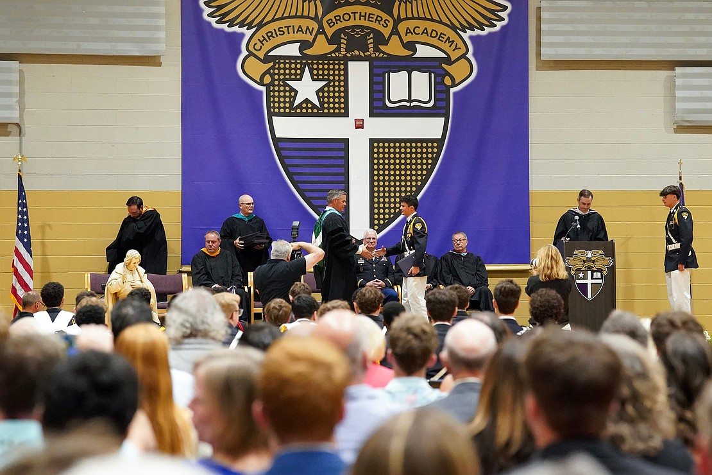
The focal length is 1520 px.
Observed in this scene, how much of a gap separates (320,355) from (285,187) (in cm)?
1655

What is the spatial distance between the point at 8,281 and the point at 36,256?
18.9 inches

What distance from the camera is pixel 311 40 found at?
19.9 m

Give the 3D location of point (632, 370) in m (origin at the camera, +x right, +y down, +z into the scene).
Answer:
(0.74, 0.36, 4.08)

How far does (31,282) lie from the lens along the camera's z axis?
18187mm

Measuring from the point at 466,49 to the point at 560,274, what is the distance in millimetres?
7546

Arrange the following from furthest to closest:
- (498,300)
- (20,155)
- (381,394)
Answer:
1. (20,155)
2. (498,300)
3. (381,394)

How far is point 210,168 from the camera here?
19.5m

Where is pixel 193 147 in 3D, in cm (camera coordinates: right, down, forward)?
(-209, -116, 1947)

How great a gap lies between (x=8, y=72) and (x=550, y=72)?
7155mm

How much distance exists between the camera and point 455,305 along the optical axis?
9.35 m

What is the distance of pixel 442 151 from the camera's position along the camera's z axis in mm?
20031

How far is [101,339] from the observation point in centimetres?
539

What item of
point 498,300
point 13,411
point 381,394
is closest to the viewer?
point 13,411

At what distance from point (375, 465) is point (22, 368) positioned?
197 centimetres

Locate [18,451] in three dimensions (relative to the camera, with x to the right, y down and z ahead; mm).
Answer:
(-419, 265, 1881)

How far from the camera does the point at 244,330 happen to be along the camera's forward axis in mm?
6266

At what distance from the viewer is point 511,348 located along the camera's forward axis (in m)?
4.33

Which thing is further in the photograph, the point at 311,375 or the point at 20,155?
the point at 20,155

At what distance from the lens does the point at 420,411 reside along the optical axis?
2.30 m

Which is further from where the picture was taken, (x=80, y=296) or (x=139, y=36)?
(x=139, y=36)

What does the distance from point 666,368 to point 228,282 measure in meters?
13.5
